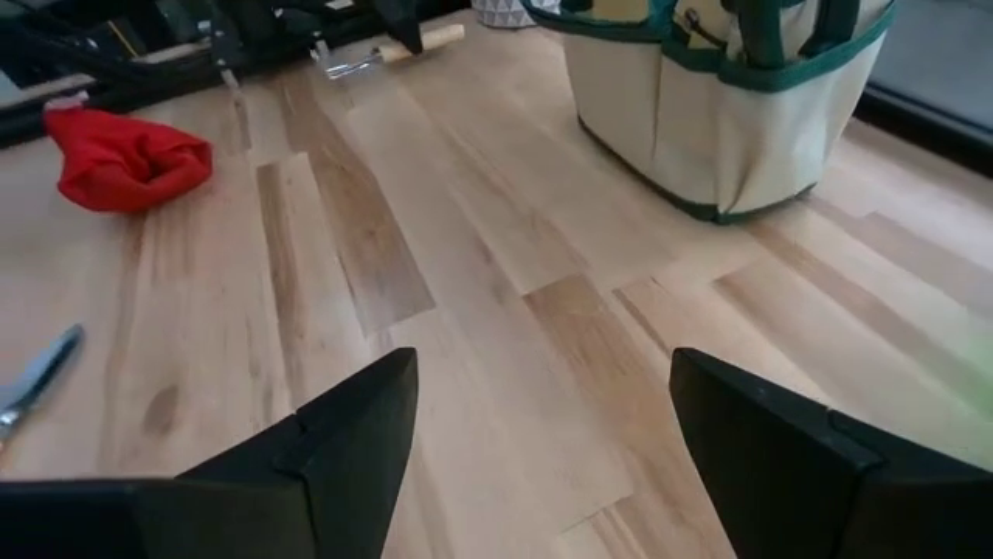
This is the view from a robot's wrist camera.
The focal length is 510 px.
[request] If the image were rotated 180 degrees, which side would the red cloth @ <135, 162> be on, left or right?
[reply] right
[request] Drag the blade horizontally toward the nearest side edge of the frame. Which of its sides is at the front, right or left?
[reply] left
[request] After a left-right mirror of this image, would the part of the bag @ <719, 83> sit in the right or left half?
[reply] left
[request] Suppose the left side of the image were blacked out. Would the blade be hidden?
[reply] yes
